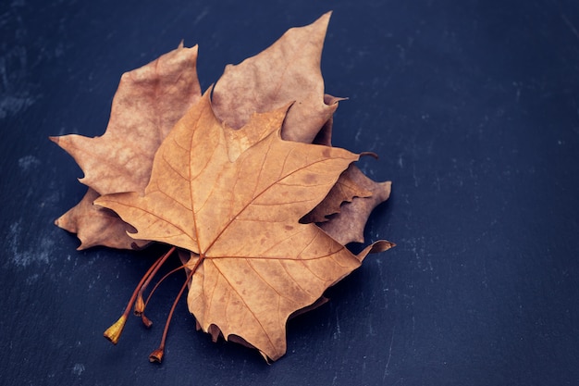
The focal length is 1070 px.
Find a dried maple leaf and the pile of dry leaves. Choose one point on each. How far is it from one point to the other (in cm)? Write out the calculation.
Dried maple leaf: pixel (242, 223), depth: about 61.4 cm
Pile of dry leaves: pixel (228, 188), depth: about 61.9 cm
Difference in the image plane: about 2.2 cm
Depth difference = 61.9 - 61.4 = 0.5 cm
Straight-line distance = sqrt(difference in the image plane^2 + depth difference^2) = sqrt(2.2^2 + 0.5^2) = 2.3 cm
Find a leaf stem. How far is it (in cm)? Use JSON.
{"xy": [161, 347], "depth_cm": 62.6}
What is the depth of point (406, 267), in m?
0.67
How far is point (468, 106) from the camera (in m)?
0.74
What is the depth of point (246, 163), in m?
0.62
